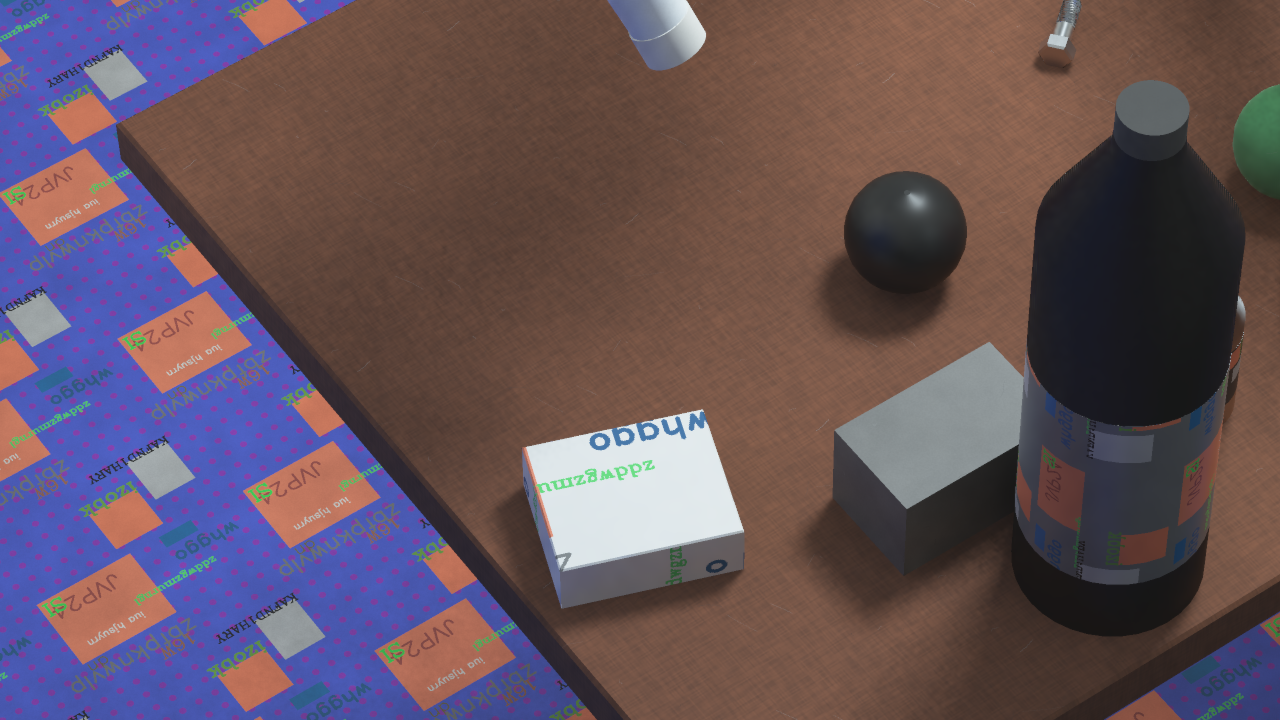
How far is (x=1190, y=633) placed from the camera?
7.469 ft

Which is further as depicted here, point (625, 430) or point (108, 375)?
point (108, 375)

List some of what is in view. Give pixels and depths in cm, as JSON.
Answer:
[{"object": "bolt", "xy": [1061, 36], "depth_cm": 247.9}, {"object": "box", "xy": [633, 508], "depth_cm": 228.6}]

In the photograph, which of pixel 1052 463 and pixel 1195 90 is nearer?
pixel 1052 463

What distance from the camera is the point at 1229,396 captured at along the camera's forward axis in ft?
7.658

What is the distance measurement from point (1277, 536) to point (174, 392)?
1191 mm

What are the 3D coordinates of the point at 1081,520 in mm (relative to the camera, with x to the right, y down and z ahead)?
(193, 70, 2212)

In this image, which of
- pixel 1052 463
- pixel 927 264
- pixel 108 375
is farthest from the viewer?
pixel 108 375

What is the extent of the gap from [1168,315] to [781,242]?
0.360 meters

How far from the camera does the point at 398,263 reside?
2.415 m

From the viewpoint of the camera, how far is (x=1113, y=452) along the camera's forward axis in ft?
7.114

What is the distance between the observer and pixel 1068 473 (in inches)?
86.31

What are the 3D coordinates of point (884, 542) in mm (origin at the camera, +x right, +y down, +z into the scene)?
(111, 83, 2297)

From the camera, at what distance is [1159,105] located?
2.058 m

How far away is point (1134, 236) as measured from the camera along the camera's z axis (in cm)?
207.9

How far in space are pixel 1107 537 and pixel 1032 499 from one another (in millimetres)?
39

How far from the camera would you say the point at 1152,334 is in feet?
6.901

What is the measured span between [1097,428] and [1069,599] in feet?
0.422
